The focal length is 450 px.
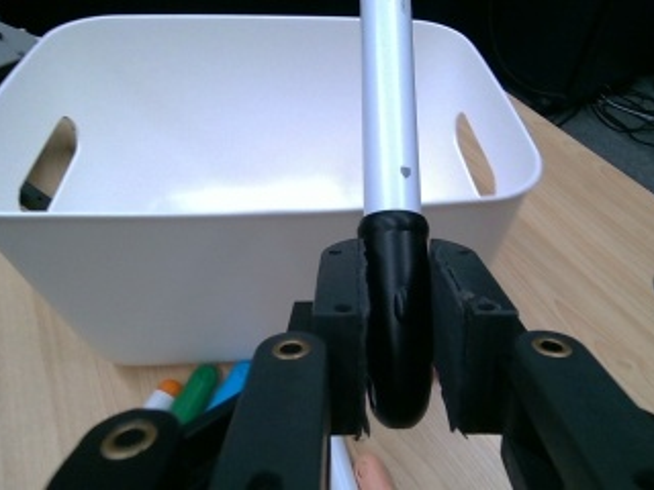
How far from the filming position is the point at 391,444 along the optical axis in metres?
0.26

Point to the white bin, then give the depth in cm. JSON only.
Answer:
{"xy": [236, 286], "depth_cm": 21.6}

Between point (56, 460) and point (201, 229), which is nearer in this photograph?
point (201, 229)

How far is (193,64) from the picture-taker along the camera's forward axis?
0.31 meters

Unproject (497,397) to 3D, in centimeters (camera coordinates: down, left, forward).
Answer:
(2.4, -2.7, 6.9)

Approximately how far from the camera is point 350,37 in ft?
0.99

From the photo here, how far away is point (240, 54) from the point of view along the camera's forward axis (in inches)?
12.14

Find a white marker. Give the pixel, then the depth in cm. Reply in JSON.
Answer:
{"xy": [391, 123], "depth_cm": 9.9}

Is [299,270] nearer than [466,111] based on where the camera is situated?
Yes

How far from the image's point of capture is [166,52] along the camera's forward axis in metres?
0.30

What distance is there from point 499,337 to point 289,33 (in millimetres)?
285

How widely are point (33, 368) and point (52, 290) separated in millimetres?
112

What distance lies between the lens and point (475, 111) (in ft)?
0.89

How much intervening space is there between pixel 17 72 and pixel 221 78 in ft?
0.40

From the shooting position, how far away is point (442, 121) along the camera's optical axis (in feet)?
1.04

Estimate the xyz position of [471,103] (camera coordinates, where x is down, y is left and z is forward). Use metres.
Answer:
(-0.091, -0.092, 0.277)

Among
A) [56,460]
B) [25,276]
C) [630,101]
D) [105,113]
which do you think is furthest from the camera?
[630,101]

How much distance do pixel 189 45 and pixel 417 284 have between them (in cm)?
27.9

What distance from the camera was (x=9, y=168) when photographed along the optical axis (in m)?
0.23
